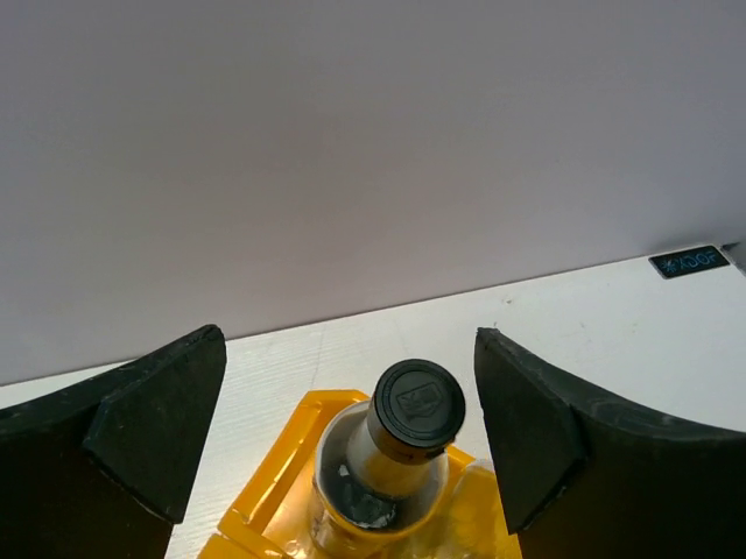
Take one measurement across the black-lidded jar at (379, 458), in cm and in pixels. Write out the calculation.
Real size: about 6.4 cm
Endpoints: (319, 442), (447, 477)
Size in pixels = sqrt((447 - 319)^2 + (477 - 442)^2) = 133 px
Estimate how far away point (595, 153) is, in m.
0.374
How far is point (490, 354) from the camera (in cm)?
13.0
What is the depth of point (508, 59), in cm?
27.5
